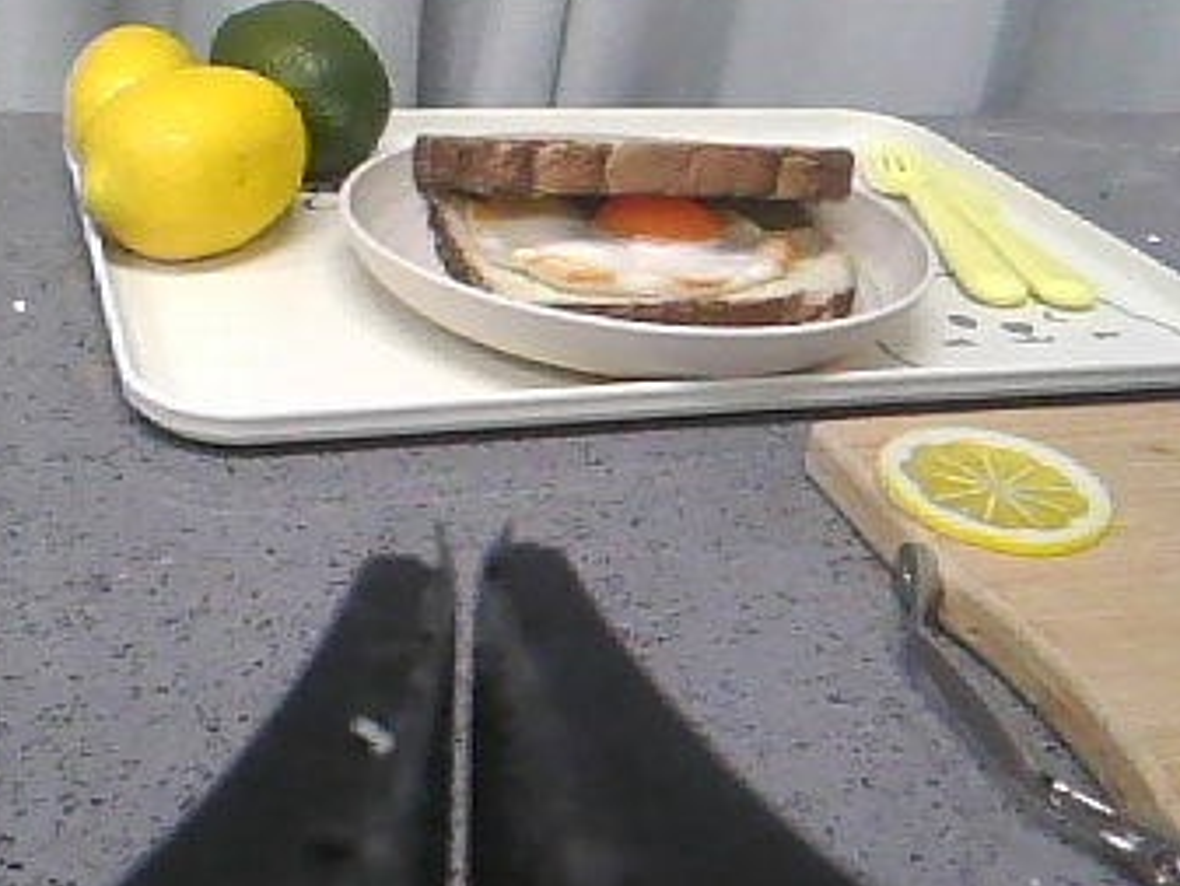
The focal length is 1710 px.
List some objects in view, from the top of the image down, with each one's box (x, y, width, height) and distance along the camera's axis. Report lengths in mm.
- yellow lemon: [67, 25, 133, 129]; 623 mm
- yellow lemon: [81, 67, 227, 192]; 552 mm
- sandwich: [413, 137, 441, 189]; 556 mm
- metal utensil: [858, 140, 171, 168]; 636 mm
- white plate: [340, 147, 591, 231]; 602 mm
- lemon slice: [879, 427, 234, 130]; 448 mm

